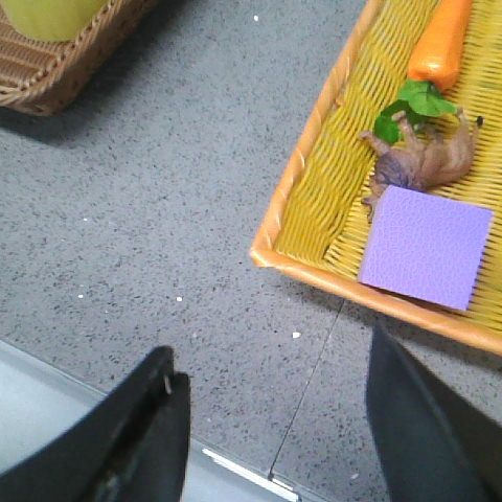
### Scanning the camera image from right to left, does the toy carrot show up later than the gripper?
No.

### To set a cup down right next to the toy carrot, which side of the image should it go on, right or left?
Right.

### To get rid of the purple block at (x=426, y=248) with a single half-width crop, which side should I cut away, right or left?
Right.

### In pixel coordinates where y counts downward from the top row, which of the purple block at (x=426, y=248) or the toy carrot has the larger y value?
The purple block.

